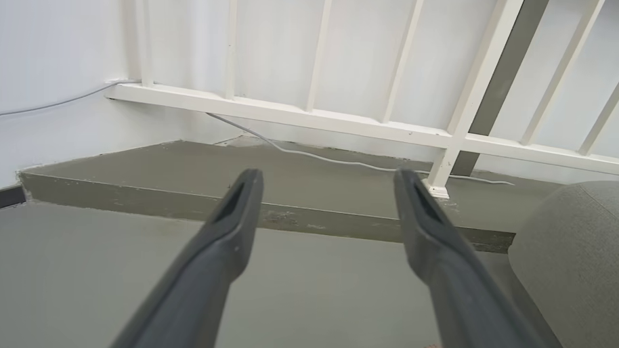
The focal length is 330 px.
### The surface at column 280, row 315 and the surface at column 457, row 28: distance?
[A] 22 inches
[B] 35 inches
B

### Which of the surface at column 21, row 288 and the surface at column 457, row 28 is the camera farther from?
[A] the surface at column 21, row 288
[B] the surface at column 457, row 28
B

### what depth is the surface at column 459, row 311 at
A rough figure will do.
3 inches

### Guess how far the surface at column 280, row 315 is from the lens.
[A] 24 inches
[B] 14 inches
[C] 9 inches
A

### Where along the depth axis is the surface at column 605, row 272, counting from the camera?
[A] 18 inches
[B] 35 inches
A

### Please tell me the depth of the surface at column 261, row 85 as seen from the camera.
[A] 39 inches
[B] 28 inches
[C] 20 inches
A

